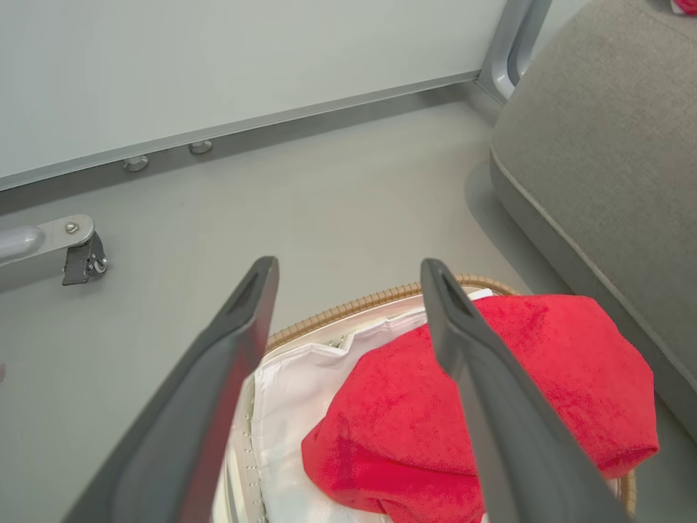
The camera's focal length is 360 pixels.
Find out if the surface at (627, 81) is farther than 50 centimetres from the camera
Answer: No
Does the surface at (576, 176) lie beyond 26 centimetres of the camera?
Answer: Yes
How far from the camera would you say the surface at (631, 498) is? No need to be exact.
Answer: ~26 centimetres
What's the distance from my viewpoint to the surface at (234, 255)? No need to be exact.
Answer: ~51 centimetres
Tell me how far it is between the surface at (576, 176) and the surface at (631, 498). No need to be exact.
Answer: ~30 centimetres
